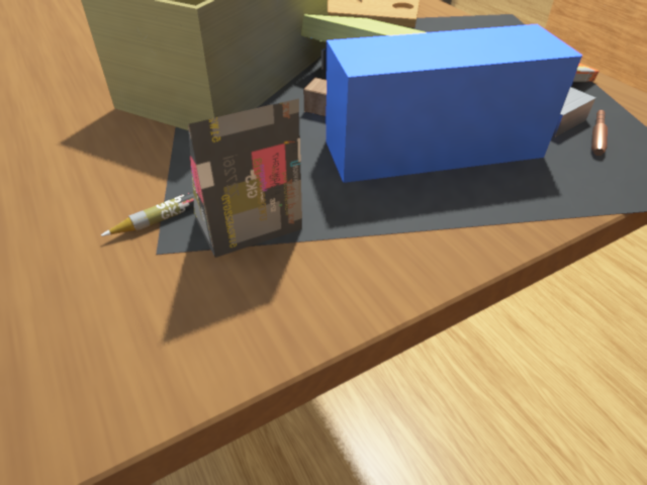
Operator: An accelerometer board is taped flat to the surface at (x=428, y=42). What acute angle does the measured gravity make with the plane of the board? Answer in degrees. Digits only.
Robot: 90
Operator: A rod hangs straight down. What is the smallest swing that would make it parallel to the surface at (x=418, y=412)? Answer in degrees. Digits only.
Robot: 90
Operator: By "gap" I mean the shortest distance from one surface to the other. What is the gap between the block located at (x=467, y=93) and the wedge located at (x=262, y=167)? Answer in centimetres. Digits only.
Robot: 4.9
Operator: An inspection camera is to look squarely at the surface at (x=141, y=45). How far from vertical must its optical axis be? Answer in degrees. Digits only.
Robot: 90
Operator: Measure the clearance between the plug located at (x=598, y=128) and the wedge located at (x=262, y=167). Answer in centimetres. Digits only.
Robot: 24.2
